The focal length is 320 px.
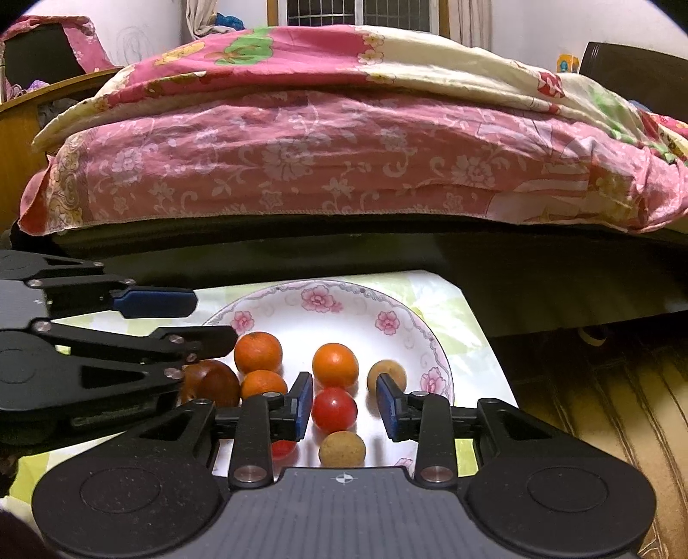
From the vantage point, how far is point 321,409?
0.175 meters

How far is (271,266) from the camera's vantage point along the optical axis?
11.37 inches

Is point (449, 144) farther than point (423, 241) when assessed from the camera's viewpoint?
No

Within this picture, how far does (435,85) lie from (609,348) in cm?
69.9

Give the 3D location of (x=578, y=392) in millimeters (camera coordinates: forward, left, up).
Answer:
(489, -462, -177)

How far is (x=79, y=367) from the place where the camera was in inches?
2.90

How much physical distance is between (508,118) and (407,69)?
4.38 inches

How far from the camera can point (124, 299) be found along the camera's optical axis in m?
0.141

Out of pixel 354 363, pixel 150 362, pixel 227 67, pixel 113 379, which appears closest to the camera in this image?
pixel 113 379

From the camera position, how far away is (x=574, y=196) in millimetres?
256

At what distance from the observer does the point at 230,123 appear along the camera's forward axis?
0.233m

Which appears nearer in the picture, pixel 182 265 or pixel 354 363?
pixel 354 363

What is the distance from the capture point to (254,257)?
0.281 meters

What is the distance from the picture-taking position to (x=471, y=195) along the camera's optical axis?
0.860 ft

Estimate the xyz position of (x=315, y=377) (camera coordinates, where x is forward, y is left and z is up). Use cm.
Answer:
(20.2, 1.9, -4.8)

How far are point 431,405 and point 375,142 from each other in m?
0.221

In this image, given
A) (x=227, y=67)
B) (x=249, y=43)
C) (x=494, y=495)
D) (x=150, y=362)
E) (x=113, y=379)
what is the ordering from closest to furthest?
(x=494, y=495) → (x=113, y=379) → (x=150, y=362) → (x=227, y=67) → (x=249, y=43)

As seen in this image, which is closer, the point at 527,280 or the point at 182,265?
the point at 182,265

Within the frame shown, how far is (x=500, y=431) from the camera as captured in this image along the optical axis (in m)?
0.068

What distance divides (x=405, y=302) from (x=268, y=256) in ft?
0.420

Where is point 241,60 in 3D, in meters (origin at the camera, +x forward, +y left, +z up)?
(0.272, 0.119, 0.277)

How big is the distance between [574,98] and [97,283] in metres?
0.514

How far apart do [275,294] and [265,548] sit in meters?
0.219
